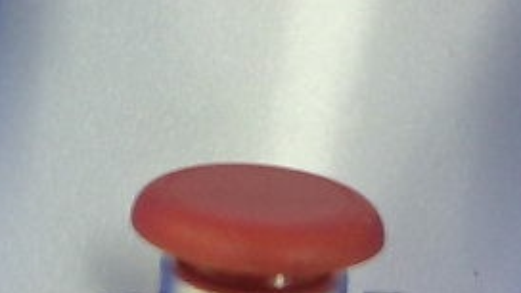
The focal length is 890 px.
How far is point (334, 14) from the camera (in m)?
0.26
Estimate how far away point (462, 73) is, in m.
0.26
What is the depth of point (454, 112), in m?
0.26
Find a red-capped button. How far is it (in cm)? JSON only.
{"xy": [230, 219], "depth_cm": 14.0}
